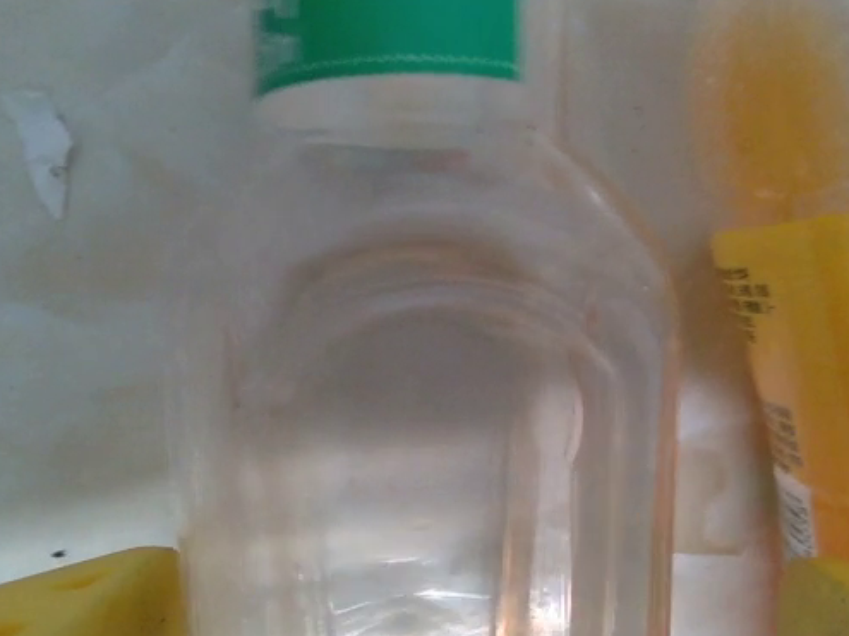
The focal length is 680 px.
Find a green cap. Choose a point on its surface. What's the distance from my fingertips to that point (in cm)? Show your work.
Where the fingertips would meet: at (483, 586), depth ≈ 9.4 cm
Green cap: at (390, 0), depth ≈ 7.1 cm
Ahead = object depth - fingertip depth = 7.1 - 9.4 = -2.3 cm
Right of the fingertips ≈ -1.0 cm
Down from the fingertips ≈ -7.0 cm
Total distance = sqrt(ahead^2 + right^2 + down^2) = sqrt((-2.3)^2 + (-1.0)^2 + (-7.0)^2) = 7.4 cm
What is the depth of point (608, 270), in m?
0.130
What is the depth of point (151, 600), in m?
0.084
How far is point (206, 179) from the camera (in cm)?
11.1
